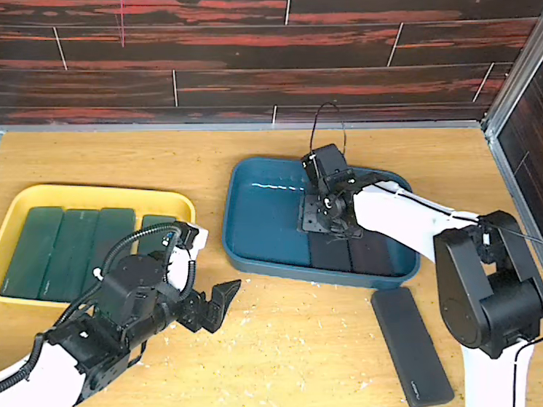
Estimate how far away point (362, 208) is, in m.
0.743
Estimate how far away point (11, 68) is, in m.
1.139
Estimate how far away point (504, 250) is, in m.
0.587
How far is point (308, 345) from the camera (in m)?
0.904
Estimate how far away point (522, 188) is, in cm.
117.1
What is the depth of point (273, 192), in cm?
112.1
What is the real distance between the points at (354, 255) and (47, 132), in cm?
72.8
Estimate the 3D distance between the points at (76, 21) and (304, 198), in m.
0.544
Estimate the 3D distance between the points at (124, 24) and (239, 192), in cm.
40.4
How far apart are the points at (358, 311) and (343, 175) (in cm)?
27.2
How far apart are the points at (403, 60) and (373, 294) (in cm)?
49.4
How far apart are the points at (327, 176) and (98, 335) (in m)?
0.411
